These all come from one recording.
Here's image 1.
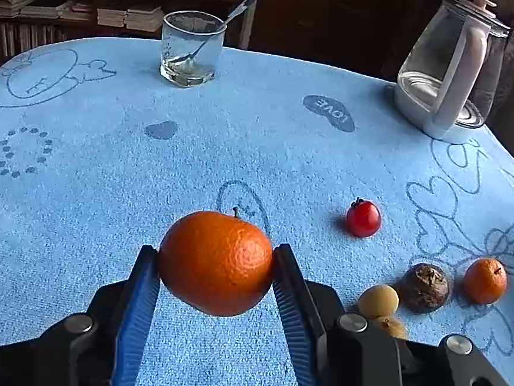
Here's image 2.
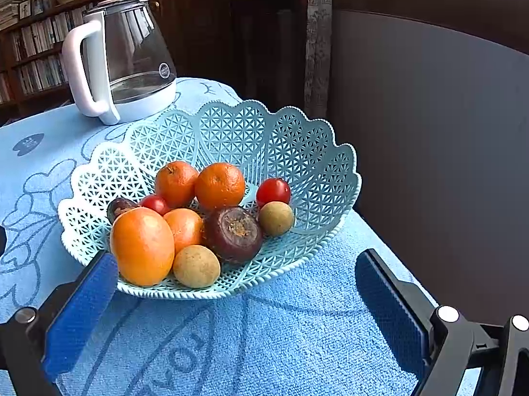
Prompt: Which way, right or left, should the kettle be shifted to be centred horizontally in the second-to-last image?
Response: left

